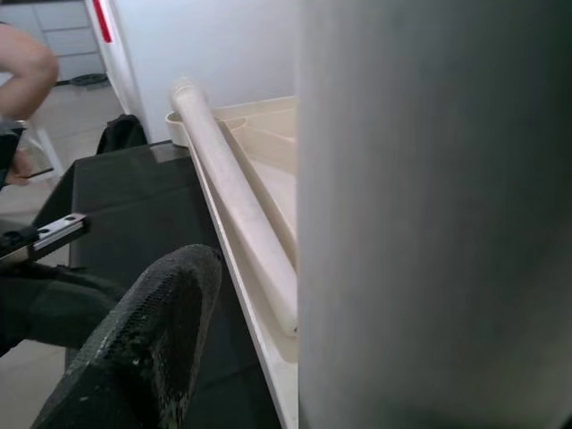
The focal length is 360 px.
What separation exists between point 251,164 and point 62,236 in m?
0.200

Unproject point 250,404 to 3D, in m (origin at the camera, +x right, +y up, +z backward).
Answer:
(-0.020, -0.108, -0.201)

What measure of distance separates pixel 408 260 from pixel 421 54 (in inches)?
1.28

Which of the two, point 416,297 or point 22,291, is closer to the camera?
point 416,297

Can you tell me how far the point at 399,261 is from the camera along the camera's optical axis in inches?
2.46

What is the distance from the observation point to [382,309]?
0.068m

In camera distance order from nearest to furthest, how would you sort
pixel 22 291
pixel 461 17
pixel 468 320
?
pixel 461 17, pixel 468 320, pixel 22 291

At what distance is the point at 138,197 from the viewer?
15.51 inches

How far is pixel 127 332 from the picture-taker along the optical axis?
2.42 inches

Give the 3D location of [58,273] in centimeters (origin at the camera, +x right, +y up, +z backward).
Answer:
(-11.0, -3.1, -17.5)

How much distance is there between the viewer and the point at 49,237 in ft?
0.635

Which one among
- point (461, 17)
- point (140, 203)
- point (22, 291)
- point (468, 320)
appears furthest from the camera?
point (140, 203)

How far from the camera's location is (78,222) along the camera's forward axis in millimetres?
211

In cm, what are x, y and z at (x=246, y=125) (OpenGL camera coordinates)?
(-5.1, 11.0, -46.8)

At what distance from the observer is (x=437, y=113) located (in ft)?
0.162

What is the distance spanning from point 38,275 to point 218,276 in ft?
0.413

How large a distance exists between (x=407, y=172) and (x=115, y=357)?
5.5cm

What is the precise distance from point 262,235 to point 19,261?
0.145 m

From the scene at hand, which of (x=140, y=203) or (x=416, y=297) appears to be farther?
(x=140, y=203)

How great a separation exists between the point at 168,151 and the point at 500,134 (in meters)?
0.481

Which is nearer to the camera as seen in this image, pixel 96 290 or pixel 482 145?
pixel 482 145

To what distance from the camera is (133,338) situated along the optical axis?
0.200 ft

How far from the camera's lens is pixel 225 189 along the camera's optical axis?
312 mm
